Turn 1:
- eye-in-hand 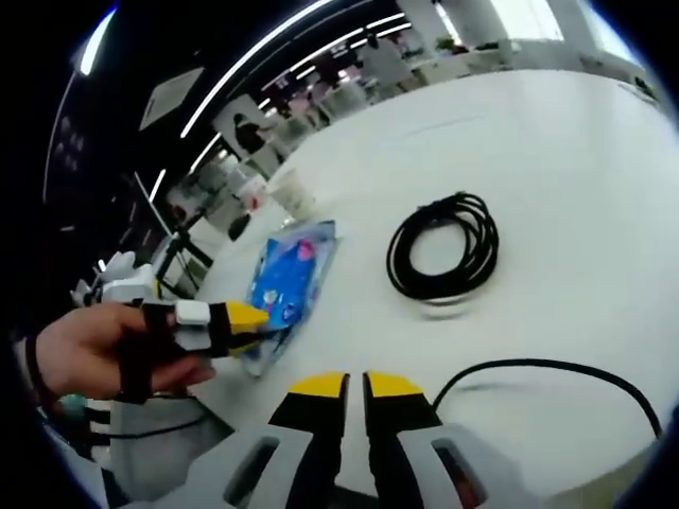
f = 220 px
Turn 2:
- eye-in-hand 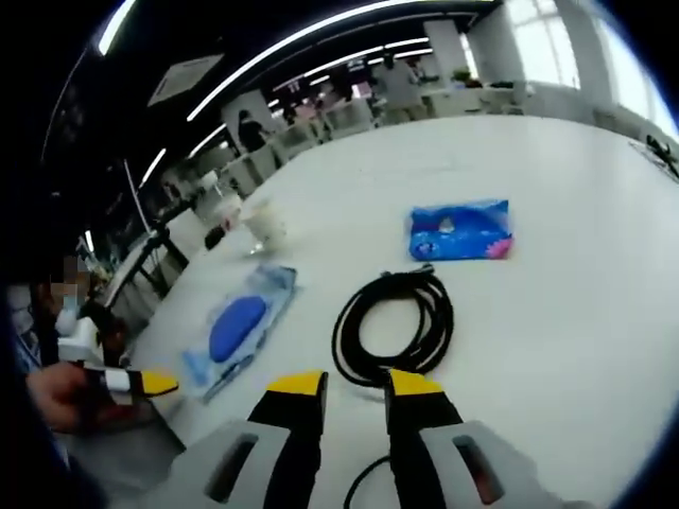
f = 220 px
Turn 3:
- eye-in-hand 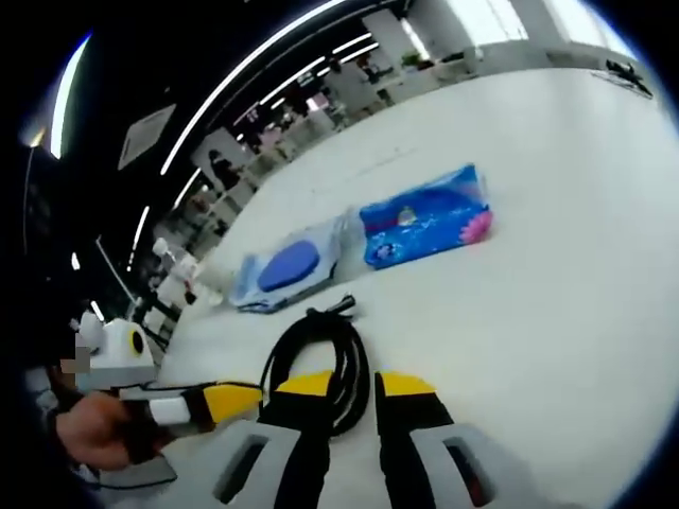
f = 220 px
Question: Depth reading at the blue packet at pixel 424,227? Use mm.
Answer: 196

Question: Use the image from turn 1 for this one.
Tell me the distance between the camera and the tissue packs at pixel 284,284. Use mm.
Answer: 268

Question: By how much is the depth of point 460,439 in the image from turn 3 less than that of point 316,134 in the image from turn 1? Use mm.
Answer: 957

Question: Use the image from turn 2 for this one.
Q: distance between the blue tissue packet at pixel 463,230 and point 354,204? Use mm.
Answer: 214

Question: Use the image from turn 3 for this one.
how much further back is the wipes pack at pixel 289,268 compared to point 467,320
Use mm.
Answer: 149

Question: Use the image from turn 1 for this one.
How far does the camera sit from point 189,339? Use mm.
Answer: 150

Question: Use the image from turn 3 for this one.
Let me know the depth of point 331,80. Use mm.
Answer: 1830

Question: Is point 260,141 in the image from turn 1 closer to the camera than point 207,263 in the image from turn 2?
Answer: No.

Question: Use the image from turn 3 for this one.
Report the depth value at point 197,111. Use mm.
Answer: 2568

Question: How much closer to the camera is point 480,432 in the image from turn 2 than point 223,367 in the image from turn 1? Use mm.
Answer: 221

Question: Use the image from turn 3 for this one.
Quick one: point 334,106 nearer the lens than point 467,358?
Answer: No.

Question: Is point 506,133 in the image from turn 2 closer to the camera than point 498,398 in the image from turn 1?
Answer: No.

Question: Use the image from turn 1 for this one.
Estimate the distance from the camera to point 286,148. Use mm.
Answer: 2597

